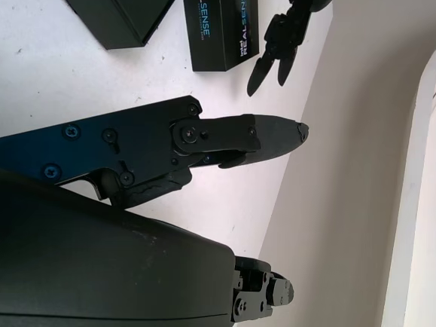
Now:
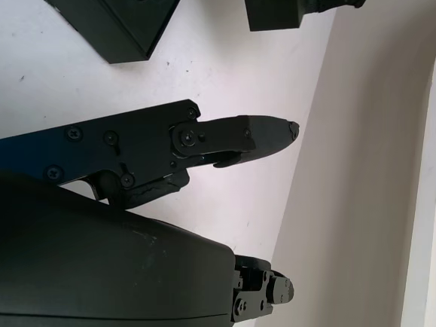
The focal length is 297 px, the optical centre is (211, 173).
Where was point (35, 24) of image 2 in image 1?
[36, 1]
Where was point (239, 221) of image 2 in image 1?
[225, 223]
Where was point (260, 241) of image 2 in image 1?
[244, 247]
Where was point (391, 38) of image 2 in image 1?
[380, 59]
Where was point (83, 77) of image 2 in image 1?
[78, 60]
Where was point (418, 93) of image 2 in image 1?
[404, 112]
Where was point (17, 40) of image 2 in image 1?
[16, 14]
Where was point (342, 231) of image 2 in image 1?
[326, 241]
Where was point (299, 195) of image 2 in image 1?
[286, 204]
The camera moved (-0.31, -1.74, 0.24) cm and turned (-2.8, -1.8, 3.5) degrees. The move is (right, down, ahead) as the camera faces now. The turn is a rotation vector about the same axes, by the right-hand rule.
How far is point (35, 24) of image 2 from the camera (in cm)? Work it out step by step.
In image 1: (36, 1)
Lens distortion: small
Without the rotation = (36, 1) rotated by (2.8, 1.8, -3.5) degrees = (33, -4)
Shift in y = -4 - 24 = -28 px
Pixels from centre = -4 - 173 = -177 px
Depth = (focal length · move down - pixels from centre · move ahead) / shift = (297 · (-1.74) - (-177) · 0.24) / (-28) = (-516.78 - (-42.48)) / (-28) = -474.3 / (-28) = 16.9 cm
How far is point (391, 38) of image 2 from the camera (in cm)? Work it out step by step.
In image 1: (380, 59)
Lens distortion: small
Without the rotation = (380, 59) rotated by (2.8, 1.8, -3.5) degrees = (388, 29)
Shift in y = 29 - 38 = -9 px, too small to triangulate
Depth ≈ 53.7 cm
